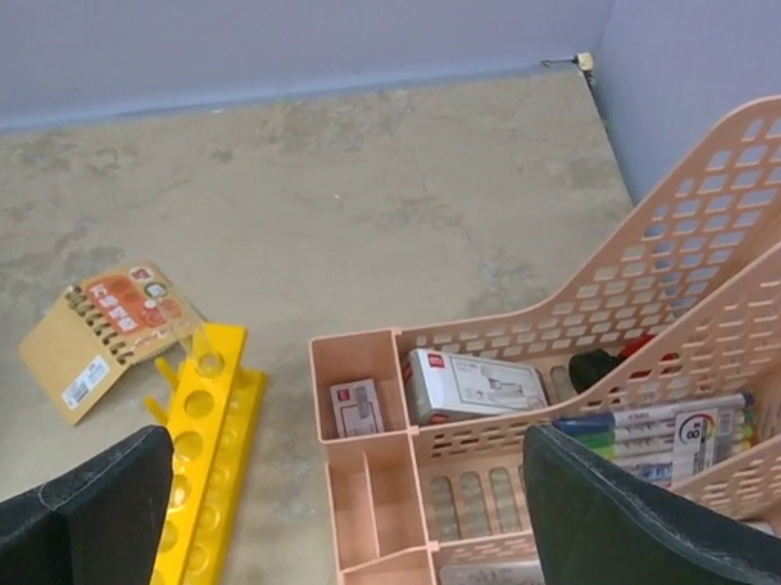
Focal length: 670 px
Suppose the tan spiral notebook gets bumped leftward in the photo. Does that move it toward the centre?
no

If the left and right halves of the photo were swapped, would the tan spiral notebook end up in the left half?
no

